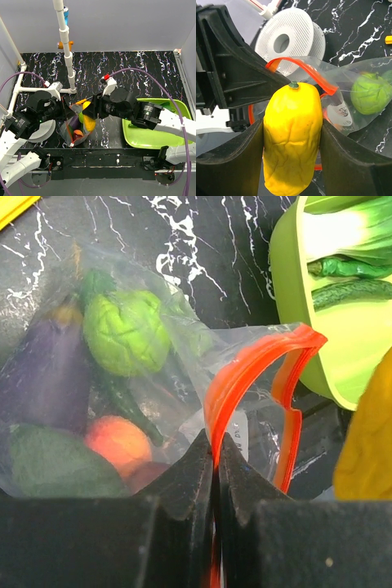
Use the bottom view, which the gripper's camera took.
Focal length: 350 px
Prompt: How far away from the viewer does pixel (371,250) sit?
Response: 451 mm

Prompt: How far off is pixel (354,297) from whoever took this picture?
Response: 486 mm

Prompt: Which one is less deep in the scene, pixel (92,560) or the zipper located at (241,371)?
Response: pixel (92,560)

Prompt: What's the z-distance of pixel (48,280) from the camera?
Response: 325 mm

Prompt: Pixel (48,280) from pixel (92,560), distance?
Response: 339 mm

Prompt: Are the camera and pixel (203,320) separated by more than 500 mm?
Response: no

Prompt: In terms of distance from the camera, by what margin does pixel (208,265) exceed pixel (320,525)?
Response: 372 mm

